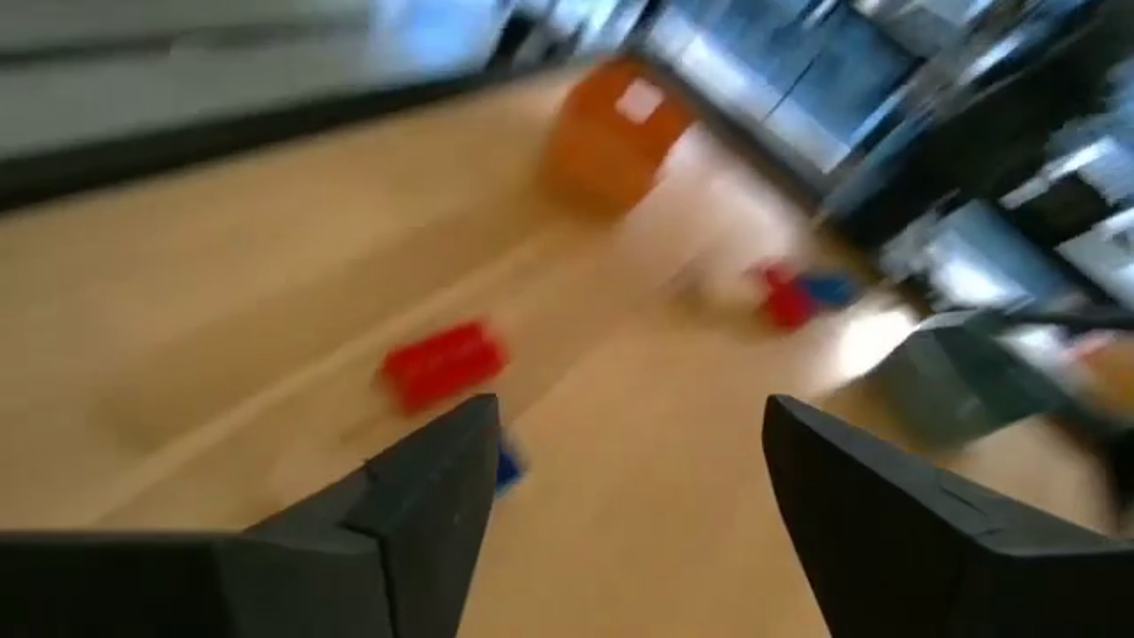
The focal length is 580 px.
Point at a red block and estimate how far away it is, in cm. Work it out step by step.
Position in the image: (450, 362)
Edges: (391, 387), (494, 341)
Size in pixels = √((494 - 391)² + (387 - 341)²) = 113 px
Physical size ≈ 6.2 cm
Depth = focal length · physical size / size in pixels = 580 · 6.2 / 113 = 31.8 cm
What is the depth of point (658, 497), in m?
0.34
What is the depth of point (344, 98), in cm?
41.6
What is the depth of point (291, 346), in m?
0.29
